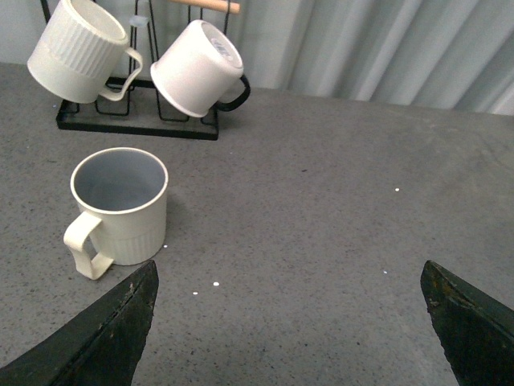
<question>Planning a pinch grasp on the cup at pixel (118, 185): how wide is it?
A) 15.8 cm
B) 7.5 cm</question>
<answer>B</answer>
<question>Let me know the depth of the cup at pixel (118, 185).
A) 33.3 cm
B) 51.4 cm
C) 14.0 cm
D) 21.6 cm</question>
<answer>A</answer>
<question>How long is the cup at pixel (118, 185)?
A) 11.7 cm
B) 5.4 cm
C) 2.5 cm</question>
<answer>A</answer>
